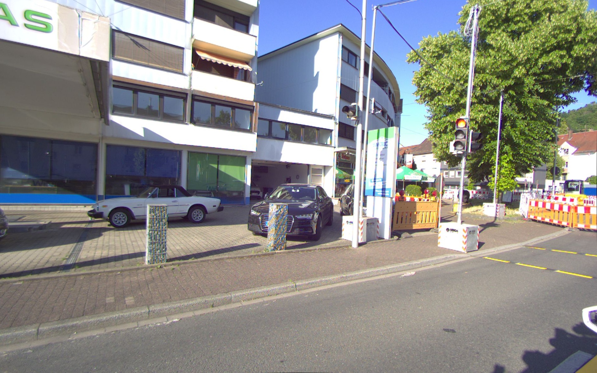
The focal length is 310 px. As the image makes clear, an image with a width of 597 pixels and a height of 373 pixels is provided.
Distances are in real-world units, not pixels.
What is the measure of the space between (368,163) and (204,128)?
33.5 ft

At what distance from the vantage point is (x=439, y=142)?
1645 centimetres

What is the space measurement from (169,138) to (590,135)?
308 ft

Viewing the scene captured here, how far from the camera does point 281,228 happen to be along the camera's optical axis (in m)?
6.50

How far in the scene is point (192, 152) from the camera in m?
16.6

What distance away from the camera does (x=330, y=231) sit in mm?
9411

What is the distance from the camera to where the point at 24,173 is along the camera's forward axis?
13010 mm

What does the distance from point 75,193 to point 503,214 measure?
20246mm

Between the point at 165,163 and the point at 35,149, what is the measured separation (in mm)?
5178

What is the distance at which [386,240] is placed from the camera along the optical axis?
8020mm

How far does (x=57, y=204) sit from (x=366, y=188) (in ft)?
42.5

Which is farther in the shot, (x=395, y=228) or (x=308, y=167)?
(x=308, y=167)

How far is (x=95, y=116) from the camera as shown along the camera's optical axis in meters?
13.6

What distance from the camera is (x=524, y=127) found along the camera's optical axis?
55.5 feet

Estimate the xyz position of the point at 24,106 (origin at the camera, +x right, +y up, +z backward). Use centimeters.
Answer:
(-1102, 315, -1220)

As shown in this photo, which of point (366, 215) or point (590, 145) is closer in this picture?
point (366, 215)

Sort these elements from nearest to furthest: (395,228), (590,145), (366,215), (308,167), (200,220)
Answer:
(366,215), (395,228), (200,220), (308,167), (590,145)

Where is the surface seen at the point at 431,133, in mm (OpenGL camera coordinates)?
(7416, 2999, -17396)

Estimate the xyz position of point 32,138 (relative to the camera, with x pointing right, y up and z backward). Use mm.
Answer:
(-11462, 2071, -13100)

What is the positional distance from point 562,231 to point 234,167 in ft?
50.5

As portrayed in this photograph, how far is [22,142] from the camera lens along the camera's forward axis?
12.9 metres

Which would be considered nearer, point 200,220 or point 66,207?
point 200,220

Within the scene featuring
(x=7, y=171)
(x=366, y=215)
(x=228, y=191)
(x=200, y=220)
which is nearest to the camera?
(x=366, y=215)
